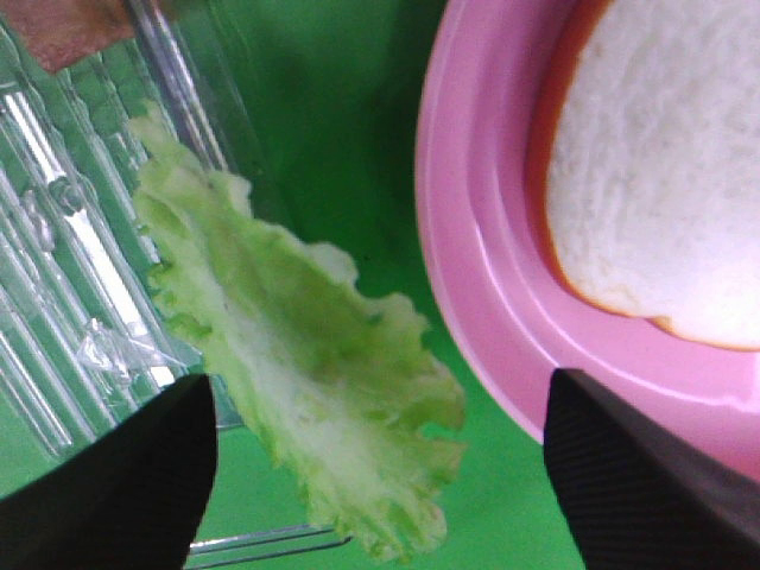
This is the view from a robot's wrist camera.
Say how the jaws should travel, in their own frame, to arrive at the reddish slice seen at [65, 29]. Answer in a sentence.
7.9 cm to the left, 7.4 cm up and 6.1 cm forward to get there.
